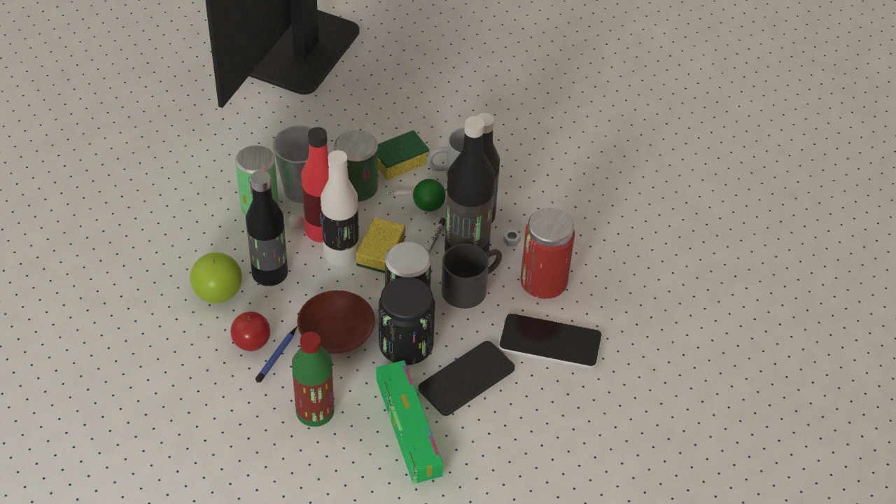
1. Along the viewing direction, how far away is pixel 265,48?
2.65m.
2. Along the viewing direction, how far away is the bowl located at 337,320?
2.37m.
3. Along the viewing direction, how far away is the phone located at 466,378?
2.30m.
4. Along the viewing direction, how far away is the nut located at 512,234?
2.50m.
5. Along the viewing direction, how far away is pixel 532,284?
2.40m.
